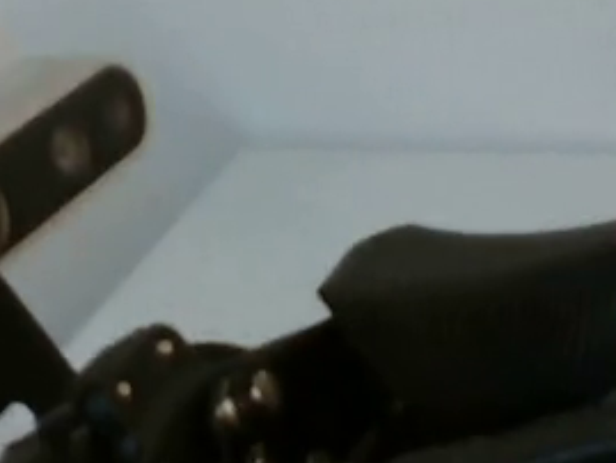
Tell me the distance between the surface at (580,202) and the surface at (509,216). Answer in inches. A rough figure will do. 2 inches
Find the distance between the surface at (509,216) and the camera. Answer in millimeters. 832 millimeters
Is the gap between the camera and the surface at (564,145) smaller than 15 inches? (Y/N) N
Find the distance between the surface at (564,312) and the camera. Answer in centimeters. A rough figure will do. 20 centimeters
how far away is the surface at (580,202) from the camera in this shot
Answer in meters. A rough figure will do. 0.80 meters
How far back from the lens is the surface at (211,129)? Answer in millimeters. 1038 millimeters
